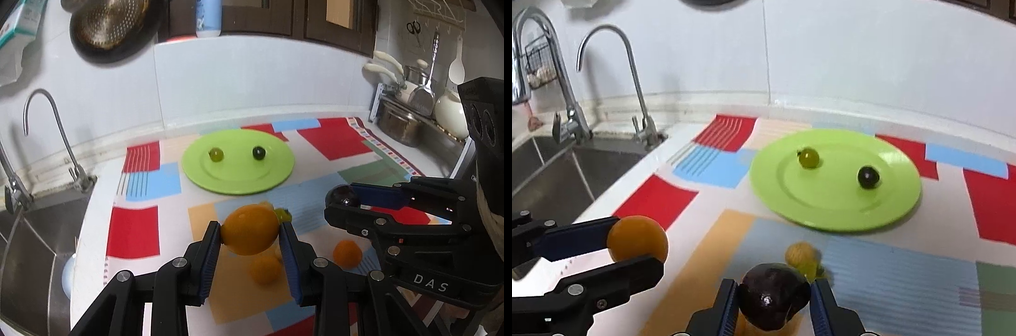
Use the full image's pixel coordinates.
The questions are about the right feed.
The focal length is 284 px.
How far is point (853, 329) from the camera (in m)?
0.082
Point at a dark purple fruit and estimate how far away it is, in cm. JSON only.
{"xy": [773, 297], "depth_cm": 10.6}
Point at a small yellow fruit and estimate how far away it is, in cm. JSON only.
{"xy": [799, 253], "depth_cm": 25.0}
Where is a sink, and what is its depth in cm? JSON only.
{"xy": [554, 175], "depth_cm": 50.5}
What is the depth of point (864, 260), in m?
0.265
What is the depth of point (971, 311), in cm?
20.5
